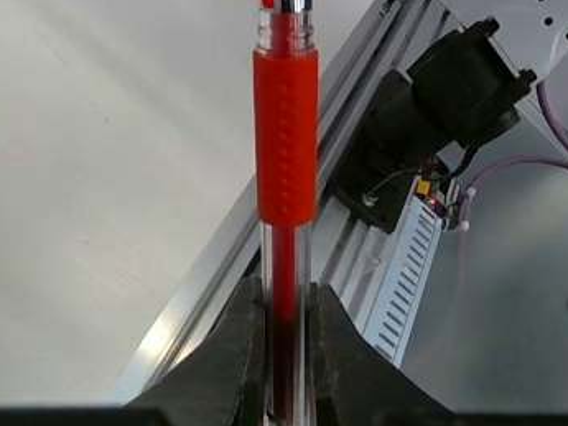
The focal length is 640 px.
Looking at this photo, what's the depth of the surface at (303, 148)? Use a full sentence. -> Looking through the camera, the surface at (303, 148) is about 10.7 cm away.
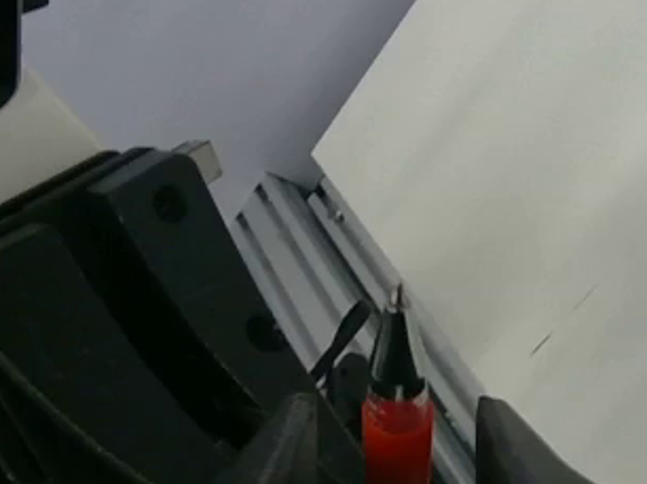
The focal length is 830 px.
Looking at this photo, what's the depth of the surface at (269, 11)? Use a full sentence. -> Looking through the camera, the surface at (269, 11) is about 61.9 cm away.
